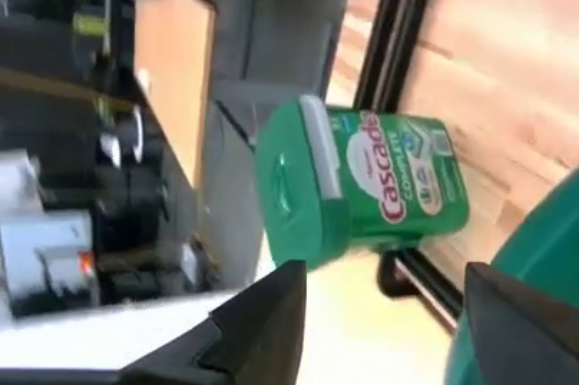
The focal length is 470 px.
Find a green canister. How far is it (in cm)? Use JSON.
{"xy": [361, 188], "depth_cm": 44.1}
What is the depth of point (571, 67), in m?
0.407
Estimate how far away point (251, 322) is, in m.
0.072
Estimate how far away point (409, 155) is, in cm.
48.8
